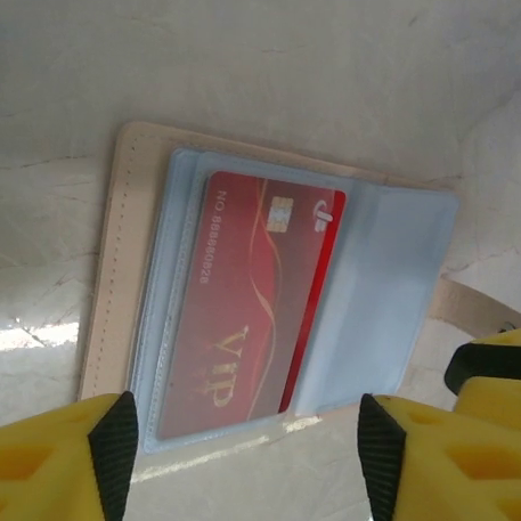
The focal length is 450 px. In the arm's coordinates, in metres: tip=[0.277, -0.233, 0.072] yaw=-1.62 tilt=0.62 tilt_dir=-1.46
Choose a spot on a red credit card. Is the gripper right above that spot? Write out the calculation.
Red credit card: pixel (267, 233)
Going straight down, the gripper lands at: (152, 324)
Error right in the image ≈ 0.038 m
Error up in the image ≈ 0.021 m
Image right, in the arm's axes = (cos(yaw), sin(yaw)) = (cos(-1.62), sin(-1.62)) = (-0.049, -0.999)
Image up, in the arm's axes = (-sin(yaw), cos(yaw)) = (0.999, -0.049)
Move = error right · image right + error up · image up = 0.038 · (-0.049, -0.999) + 0.021 · (0.999, -0.049) = (0.019, -0.039) m
Target = tip + move = (0.277, -0.233) + (0.019, -0.039) = (0.296, -0.272) m
Distance to move = √(0.019² + (-0.039)²) = 0.043 m
Lined up (within 0.02 m)? 0.043 ≥ 0.02, so no
